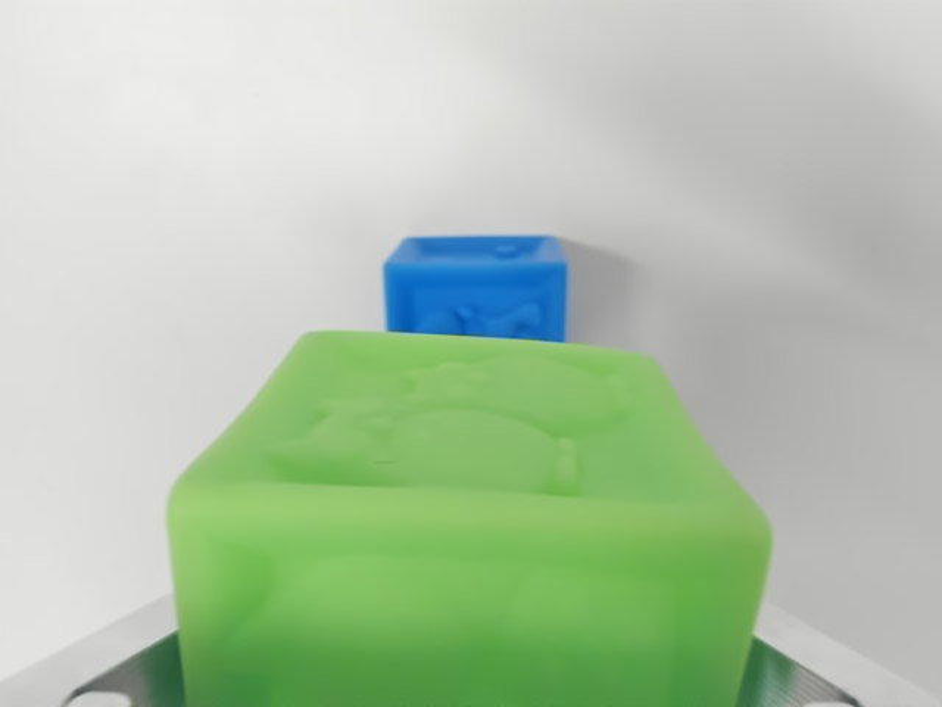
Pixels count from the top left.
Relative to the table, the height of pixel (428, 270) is forty-eight millimetres.
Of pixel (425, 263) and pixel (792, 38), pixel (425, 263) is higher.
